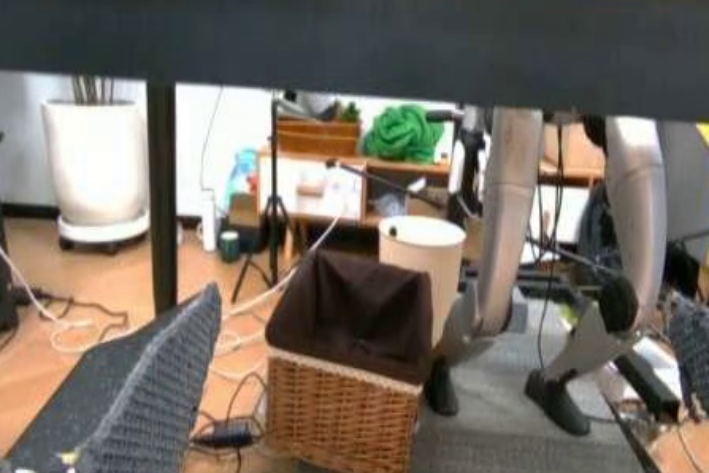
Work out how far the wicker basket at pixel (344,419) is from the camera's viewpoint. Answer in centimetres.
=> It's roughly 101 centimetres from the lens.
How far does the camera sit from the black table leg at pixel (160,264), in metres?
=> Estimated at 0.98 metres.
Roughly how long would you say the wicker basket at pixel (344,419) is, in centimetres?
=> Probably 29 centimetres.
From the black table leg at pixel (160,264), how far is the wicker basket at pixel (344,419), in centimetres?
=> Straight line: 42 centimetres.
